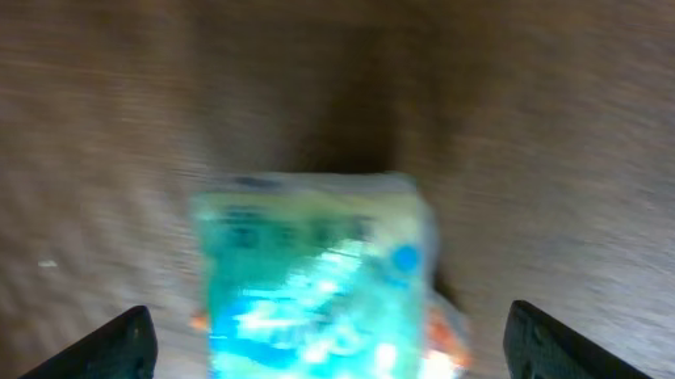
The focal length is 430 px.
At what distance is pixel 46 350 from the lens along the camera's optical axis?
23.3 centimetres

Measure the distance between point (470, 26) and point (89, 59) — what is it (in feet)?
0.399

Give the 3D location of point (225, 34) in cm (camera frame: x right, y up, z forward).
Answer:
(-3.3, 4.5, 12.2)

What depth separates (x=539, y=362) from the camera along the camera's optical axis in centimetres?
7.9

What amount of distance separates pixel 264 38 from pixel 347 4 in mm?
26

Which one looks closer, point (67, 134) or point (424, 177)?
point (424, 177)

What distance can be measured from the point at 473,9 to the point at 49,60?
0.141 m

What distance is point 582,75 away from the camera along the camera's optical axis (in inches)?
3.89

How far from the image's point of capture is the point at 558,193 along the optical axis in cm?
11.2

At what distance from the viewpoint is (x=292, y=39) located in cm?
11.6

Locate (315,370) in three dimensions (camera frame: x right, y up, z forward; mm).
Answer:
(-5, -40, 95)

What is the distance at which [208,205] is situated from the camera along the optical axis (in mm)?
90

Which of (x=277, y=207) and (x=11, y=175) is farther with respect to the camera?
(x=11, y=175)

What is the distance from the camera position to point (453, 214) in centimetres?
12.4

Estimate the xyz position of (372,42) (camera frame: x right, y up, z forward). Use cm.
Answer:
(0.9, 3.8, 11.0)

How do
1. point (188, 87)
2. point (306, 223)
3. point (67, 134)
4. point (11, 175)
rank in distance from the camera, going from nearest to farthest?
point (306, 223) < point (188, 87) < point (67, 134) < point (11, 175)

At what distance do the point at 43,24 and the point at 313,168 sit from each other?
104mm

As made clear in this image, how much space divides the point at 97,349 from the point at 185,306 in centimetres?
10.9

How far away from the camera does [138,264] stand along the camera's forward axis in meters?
0.178

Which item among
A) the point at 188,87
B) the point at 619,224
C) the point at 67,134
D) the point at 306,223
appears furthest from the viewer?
the point at 67,134

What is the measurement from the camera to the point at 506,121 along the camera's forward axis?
4.27 inches

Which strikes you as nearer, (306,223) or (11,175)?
(306,223)

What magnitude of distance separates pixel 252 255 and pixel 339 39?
0.061 m
